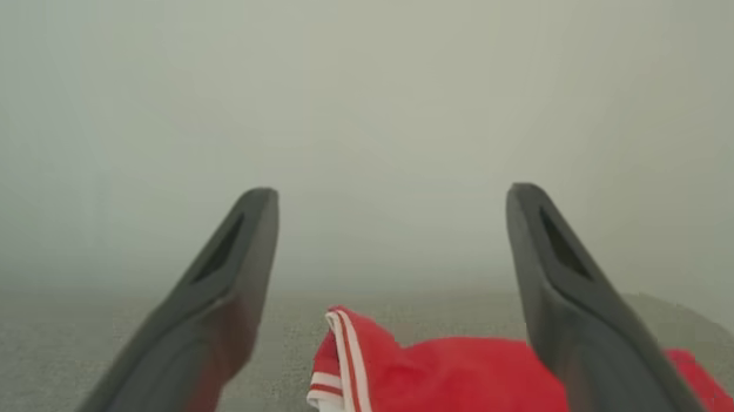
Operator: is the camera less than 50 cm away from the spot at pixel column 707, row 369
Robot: yes
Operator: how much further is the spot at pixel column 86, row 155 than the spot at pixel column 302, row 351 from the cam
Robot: 15.9 cm
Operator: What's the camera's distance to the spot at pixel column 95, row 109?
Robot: 43.5 cm
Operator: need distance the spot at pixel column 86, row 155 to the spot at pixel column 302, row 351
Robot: 26.6 cm
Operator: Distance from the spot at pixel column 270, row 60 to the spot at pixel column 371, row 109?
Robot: 8.1 cm
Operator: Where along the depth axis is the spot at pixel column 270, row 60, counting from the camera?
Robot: 41.4 cm
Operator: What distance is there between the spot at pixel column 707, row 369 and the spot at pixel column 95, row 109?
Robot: 44.4 cm
